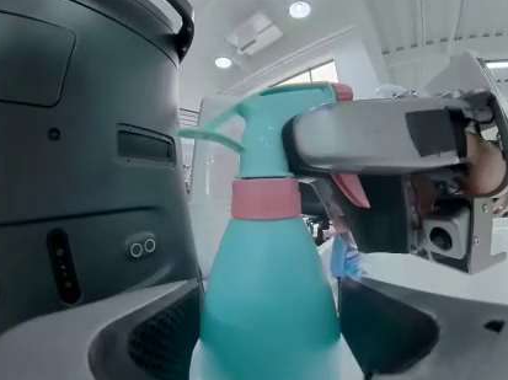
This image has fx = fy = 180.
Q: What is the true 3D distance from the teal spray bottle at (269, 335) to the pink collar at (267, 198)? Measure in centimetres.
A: 5 centimetres
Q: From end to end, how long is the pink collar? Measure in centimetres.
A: 3 centimetres
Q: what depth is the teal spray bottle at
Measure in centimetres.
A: 6 centimetres
